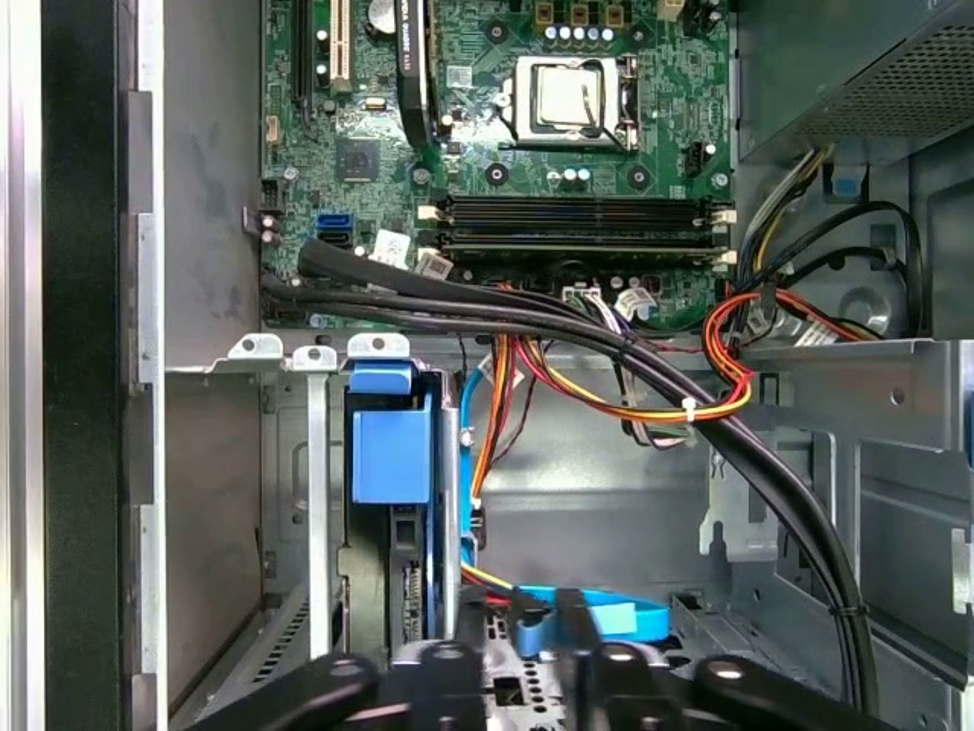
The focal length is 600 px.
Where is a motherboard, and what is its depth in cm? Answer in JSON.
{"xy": [522, 143], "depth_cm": 31.1}
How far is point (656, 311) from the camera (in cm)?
31.6
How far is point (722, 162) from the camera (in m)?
0.320
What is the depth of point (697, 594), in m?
0.333
